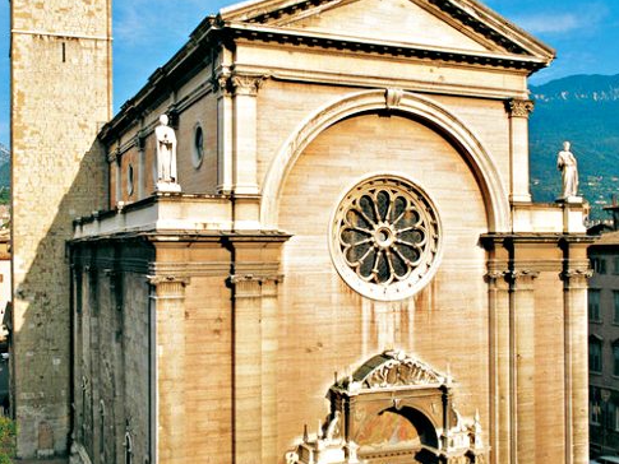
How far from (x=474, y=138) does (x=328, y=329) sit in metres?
7.57

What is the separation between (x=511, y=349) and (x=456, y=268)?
3.04 metres

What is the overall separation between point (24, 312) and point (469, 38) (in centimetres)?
2319

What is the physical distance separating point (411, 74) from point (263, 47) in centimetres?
486

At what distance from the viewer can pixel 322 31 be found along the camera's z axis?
21.4m

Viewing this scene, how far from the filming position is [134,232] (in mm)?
21000

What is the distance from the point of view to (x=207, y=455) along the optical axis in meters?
19.6

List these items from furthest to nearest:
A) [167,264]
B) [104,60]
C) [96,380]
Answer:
[104,60]
[96,380]
[167,264]

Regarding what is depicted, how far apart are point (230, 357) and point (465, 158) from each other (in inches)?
386

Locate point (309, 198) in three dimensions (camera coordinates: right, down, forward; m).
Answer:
(0.00, -0.96, 21.47)

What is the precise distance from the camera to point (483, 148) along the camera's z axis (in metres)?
23.7

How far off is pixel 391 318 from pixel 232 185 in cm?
634

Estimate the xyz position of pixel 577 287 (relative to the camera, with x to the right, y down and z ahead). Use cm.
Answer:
(861, 179, 2460)

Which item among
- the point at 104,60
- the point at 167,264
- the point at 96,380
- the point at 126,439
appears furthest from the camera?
the point at 104,60

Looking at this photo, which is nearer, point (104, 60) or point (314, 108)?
point (314, 108)

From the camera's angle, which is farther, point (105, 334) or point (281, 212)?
point (105, 334)

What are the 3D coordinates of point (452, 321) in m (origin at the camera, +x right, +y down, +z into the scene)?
(4.40, 2.77, 23.41)

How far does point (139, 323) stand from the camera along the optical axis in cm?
2081

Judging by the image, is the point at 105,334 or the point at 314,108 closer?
the point at 314,108

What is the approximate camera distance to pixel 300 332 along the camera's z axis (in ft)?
69.4

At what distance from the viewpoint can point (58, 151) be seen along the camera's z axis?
35.1m

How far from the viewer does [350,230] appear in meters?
22.3

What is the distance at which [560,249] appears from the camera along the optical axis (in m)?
24.6
